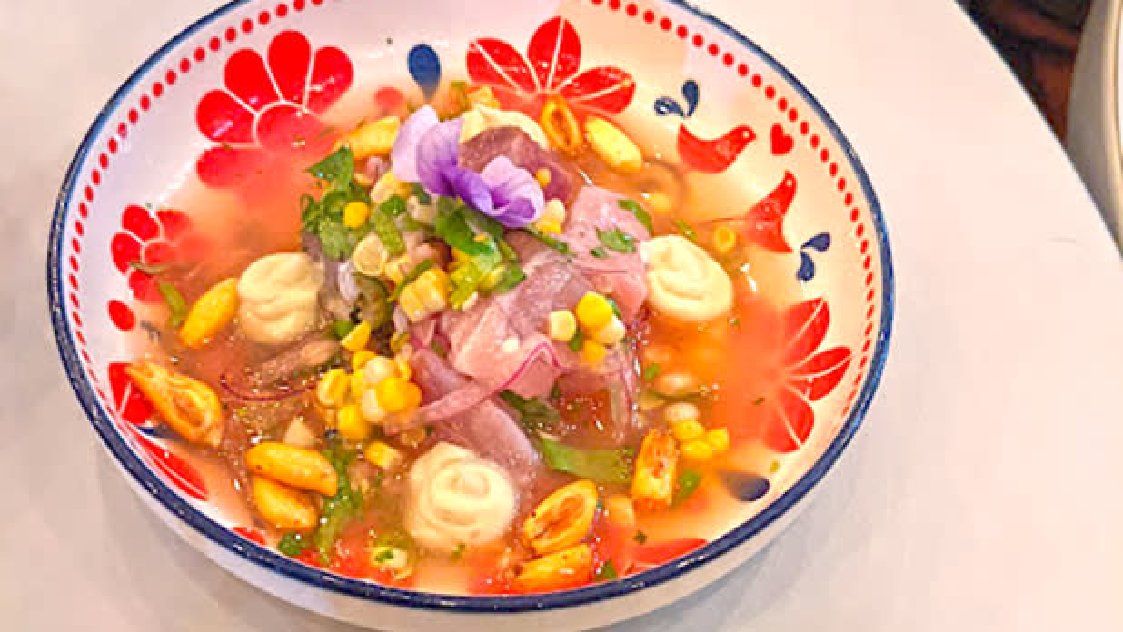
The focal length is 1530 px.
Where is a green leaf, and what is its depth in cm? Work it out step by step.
Location: (587, 462)
Endpoints: (540, 449), (631, 474)
Size in the image = sqrt((631 - 540)**2 + (474 - 449)**2) = 94 px
True size ~ 2.3 cm
Depth = focal length * true size / size in the image = 1530 * 2.3 / 94 = 37.4 cm
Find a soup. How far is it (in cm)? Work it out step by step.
Location: (466, 351)
Endpoints: (149, 324), (776, 373)
Size in the image = sqrt((776 - 149)**2 + (373 - 324)**2) = 629 px
True size ~ 15.3 cm
Depth = focal length * true size / size in the image = 1530 * 15.3 / 629 = 37.2 cm
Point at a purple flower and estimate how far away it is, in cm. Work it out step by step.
Location: (449, 178)
Endpoints: (398, 135), (540, 213)
Size in the image = sqrt((540 - 398)**2 + (213 - 135)**2) = 162 px
True size ~ 3.8 cm
Depth = focal length * true size / size in the image = 1530 * 3.8 / 162 = 35.9 cm
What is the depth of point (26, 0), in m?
0.459
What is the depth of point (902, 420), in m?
0.396
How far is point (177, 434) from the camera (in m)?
0.363
